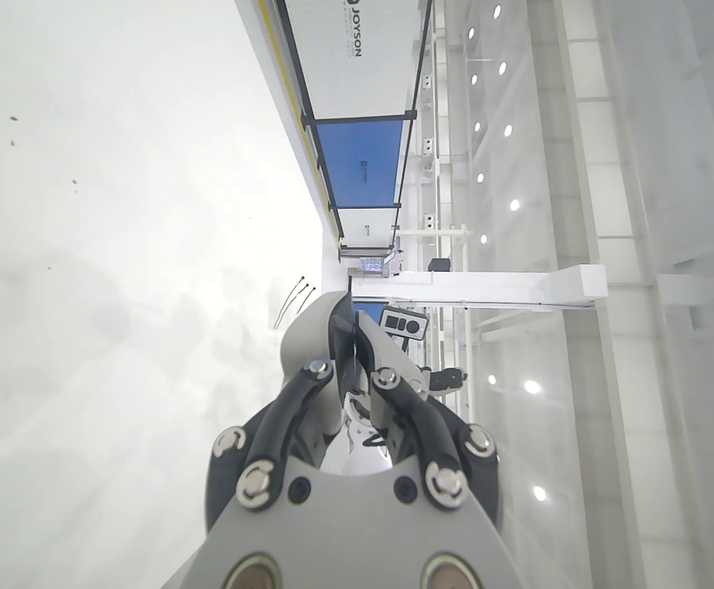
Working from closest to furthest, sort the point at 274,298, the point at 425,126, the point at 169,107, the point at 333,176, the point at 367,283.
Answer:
the point at 169,107 < the point at 274,298 < the point at 333,176 < the point at 367,283 < the point at 425,126

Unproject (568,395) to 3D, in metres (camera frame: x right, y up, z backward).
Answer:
(2.479, -0.963, -2.853)

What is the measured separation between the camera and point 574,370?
2835mm

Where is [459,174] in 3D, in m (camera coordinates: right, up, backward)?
(2.104, 2.638, -4.893)

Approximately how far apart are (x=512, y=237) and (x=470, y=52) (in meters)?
3.652

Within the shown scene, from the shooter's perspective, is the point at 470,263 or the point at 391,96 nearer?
the point at 391,96

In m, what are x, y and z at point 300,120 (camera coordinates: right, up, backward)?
(-0.418, 1.589, -2.103)

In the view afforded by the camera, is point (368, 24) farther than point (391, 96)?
No

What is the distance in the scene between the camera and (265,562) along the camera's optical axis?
0.169 ft

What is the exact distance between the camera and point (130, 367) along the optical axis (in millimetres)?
176

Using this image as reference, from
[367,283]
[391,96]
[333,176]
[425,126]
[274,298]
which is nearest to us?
[274,298]

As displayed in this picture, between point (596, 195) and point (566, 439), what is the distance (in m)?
2.654

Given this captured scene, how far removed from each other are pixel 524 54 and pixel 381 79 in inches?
130.63

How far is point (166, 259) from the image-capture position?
8.06 inches

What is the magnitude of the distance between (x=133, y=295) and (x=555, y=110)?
4639mm

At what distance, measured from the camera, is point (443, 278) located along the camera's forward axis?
3.552 metres

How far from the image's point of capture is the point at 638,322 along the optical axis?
227.1 centimetres

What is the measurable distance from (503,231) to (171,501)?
4.750 m

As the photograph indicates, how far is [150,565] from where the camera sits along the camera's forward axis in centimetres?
18.7

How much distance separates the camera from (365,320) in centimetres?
12.7

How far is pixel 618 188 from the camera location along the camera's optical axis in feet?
8.041

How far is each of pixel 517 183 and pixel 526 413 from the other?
3264 millimetres
